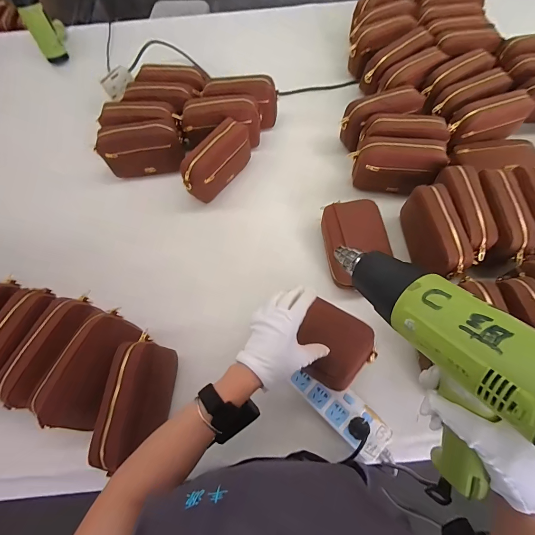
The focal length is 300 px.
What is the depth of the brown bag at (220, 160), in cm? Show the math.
Endpoints: (247, 127), (186, 190)
True size: about 21.4 cm
Size in the image = sqrt((247 - 186)^2 + (190 - 127)^2) = 88 px
Distance = focal length * true size / size in the image = 300 * 21.4 / 88 = 73.0 cm
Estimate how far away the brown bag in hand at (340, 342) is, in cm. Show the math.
Endpoints: (304, 315), (375, 358)
True size: about 13.4 cm
Size in the image = sqrt((375 - 304)^2 + (358 - 315)^2) = 83 px
Distance = focal length * true size / size in the image = 300 * 13.4 / 83 = 48.4 cm
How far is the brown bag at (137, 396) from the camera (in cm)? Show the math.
Endpoints: (147, 335), (108, 476)
True size: about 24.9 cm
Size in the image = sqrt((147 - 108)^2 + (476 - 335)^2) = 146 px
Distance = focal length * true size / size in the image = 300 * 24.9 / 146 = 51.2 cm
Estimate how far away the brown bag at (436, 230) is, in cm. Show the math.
Endpoints: (417, 187), (452, 275)
True size: about 19.8 cm
Size in the image = sqrt((452 - 417)^2 + (275 - 187)^2) = 95 px
Distance = focal length * true size / size in the image = 300 * 19.8 / 95 = 62.5 cm
